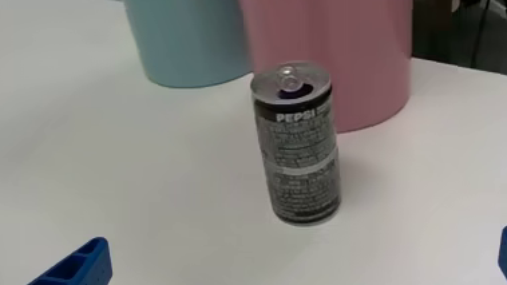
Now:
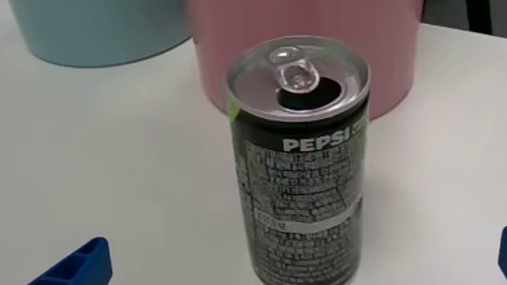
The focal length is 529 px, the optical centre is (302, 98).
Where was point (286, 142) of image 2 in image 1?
[278, 116]
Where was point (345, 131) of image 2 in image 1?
[312, 111]
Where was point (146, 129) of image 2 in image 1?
[217, 127]
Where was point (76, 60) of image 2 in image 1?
[176, 83]
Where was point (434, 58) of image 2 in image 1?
[429, 86]
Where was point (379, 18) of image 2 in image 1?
[368, 53]
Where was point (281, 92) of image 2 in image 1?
[280, 91]
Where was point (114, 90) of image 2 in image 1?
[199, 103]
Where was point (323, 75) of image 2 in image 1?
[304, 82]
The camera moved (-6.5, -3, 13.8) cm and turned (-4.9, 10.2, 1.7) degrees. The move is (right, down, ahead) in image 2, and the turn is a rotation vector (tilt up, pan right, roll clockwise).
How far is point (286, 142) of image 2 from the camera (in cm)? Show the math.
Match in image 1: (278, 116)
Lens distortion: small
With the camera's turn undone = (278, 116) rotated by (4.9, -10.2, -1.7) degrees = (182, 73)
Shift in x = 182 - 286 = -104 px
Pixels from centre = 182 - 302 = -120 px
Depth = (focal length * move right - pixels from centre * move ahead) / shift = (529 * (-6.5) - (-120) * 13.8) / (-104) = (-3438.5 - (-1656)) / (-104) = -1782.5 / (-104) = 17.1 cm
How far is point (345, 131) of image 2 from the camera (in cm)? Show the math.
Match in image 1: (312, 111)
Lens distortion: small
With the camera's turn undone = (312, 111) rotated by (4.9, -10.2, -1.7) degrees = (217, 67)
Shift in x = 217 - 345 = -128 px
Pixels from centre = 217 - 302 = -85 px
Depth = (focal length * move right - pixels from centre * move ahead) / shift = (529 * (-6.5) - (-85) * 13.8) / (-128) = (-3438.5 - (-1173)) / (-128) = -2265.5 / (-128) = 17.7 cm
